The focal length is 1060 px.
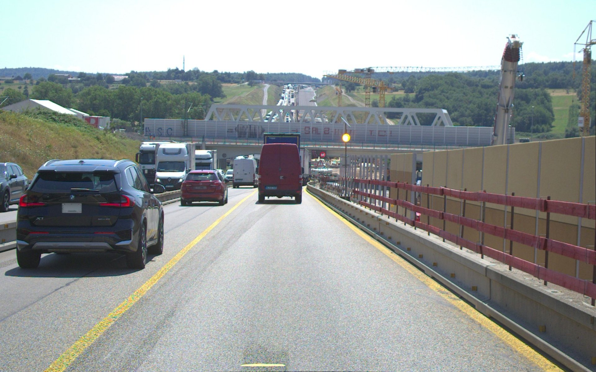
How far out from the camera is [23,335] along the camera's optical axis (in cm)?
946

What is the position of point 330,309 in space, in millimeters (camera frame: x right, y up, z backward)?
(370, -1368, -11504)

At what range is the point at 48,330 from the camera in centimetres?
986

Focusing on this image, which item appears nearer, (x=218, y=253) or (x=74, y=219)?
(x=74, y=219)

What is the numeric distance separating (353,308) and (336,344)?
2.57 metres

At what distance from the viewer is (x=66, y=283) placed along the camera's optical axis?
45.1 ft

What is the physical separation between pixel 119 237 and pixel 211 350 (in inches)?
223

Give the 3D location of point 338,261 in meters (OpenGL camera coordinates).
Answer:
(0.69, -1.30, -17.57)

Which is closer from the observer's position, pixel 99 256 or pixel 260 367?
pixel 260 367

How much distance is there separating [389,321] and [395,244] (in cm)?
1039

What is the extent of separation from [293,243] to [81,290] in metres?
8.90

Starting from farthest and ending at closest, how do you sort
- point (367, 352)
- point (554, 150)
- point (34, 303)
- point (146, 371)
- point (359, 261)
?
point (554, 150)
point (359, 261)
point (34, 303)
point (367, 352)
point (146, 371)

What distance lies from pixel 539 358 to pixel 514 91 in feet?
199

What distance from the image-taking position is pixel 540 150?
36.0m

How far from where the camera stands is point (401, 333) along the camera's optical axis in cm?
998

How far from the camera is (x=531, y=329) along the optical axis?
31.2 feet

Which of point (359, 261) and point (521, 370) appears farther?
point (359, 261)

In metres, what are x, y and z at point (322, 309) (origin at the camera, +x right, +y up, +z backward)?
(0.29, -1.37, -11.51)

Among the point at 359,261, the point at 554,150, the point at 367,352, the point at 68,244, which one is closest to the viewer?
the point at 367,352

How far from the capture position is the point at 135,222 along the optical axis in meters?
14.5

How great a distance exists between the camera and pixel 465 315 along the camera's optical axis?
36.8ft

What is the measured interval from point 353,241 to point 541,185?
50.1 feet

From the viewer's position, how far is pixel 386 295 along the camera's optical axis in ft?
42.8
